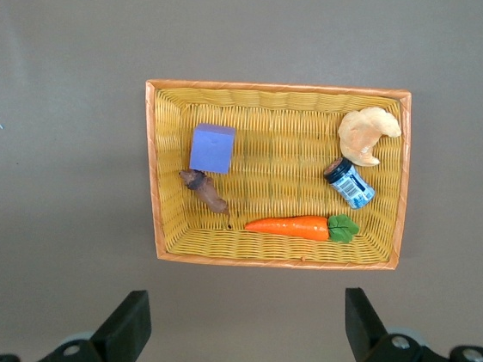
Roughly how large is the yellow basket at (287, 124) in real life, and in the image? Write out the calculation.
True span ≈ 39.6 cm
Edge pixels: (149, 170), (408, 181)
Apparent span = √((408 - 149)² + (181 - 170)²) = 259 px
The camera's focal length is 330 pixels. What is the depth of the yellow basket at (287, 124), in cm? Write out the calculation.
Depth = focal length · true span / apparent span = 330 · 39.6 / 259 = 50.5 cm
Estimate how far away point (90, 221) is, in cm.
59.1
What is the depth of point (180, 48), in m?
0.542
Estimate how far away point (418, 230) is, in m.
0.586
